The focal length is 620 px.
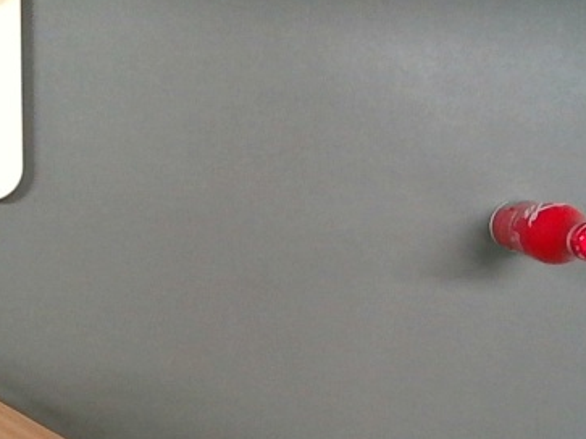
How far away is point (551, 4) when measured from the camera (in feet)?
2.012

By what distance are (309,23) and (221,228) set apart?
0.214 m

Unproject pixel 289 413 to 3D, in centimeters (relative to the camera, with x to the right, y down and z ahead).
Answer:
(-0.3, 20.0, 62.6)

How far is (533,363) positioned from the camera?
2.046ft

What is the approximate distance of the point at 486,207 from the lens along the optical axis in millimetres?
619

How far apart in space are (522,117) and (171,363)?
1.399 feet

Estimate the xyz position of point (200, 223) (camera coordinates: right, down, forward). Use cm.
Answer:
(-9.1, 0.5, 62.0)

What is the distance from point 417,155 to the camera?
0.617m

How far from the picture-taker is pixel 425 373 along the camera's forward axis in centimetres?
62.4

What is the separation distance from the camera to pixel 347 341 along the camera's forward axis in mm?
623

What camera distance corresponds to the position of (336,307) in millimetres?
622

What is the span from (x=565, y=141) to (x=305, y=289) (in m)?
0.295

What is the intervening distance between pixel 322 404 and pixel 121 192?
0.961 ft

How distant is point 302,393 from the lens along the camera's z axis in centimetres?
62.5

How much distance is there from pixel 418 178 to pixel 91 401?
40.1cm

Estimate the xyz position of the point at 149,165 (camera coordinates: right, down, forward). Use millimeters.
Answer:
(-141, -52, 619)

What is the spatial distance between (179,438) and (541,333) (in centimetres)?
38.7

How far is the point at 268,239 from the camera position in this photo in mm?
620
